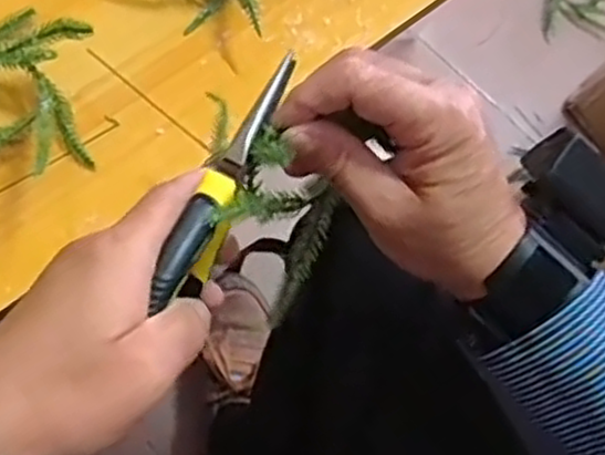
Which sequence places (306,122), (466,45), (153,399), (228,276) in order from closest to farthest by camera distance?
(153,399), (306,122), (228,276), (466,45)

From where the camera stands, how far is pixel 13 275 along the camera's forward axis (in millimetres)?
412

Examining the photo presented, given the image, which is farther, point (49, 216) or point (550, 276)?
point (49, 216)

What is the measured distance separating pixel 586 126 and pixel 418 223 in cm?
74.1

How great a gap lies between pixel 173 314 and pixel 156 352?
22 mm

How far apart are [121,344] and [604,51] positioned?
0.975 m

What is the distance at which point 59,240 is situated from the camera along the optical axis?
424 mm

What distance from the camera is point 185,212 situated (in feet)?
1.111

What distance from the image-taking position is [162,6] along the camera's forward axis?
480mm

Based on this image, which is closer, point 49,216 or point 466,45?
point 49,216

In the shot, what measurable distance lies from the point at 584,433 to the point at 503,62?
0.762 metres

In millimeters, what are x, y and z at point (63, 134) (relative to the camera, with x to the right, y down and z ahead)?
(-134, -52, 437)

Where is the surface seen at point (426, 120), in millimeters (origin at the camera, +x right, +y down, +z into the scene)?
(50, -45, 334)

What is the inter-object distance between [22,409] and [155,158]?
198mm

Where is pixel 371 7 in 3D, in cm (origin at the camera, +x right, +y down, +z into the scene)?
(4.3, -13.7, 49.5)

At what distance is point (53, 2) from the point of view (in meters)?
0.468

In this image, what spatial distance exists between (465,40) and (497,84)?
7.0cm

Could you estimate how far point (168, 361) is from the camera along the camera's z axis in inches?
11.85

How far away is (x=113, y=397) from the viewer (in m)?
0.287

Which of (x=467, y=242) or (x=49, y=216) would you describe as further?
(x=49, y=216)

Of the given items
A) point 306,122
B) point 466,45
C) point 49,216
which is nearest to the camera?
point 306,122

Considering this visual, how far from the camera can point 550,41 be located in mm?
1091

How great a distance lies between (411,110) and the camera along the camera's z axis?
332 millimetres
